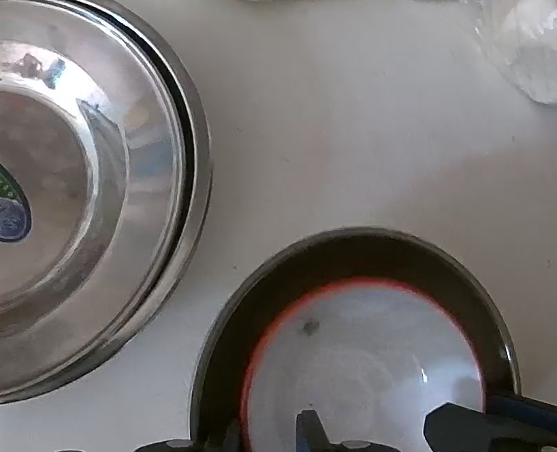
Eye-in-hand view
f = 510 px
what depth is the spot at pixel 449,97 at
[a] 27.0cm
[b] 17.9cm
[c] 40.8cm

a

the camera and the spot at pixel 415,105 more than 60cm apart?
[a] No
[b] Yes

a

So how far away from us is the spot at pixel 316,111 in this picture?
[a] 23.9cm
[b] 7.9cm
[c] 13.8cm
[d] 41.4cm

a

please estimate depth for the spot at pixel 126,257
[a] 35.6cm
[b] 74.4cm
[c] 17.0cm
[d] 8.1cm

c

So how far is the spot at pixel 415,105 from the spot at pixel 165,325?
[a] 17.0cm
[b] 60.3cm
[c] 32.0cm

a

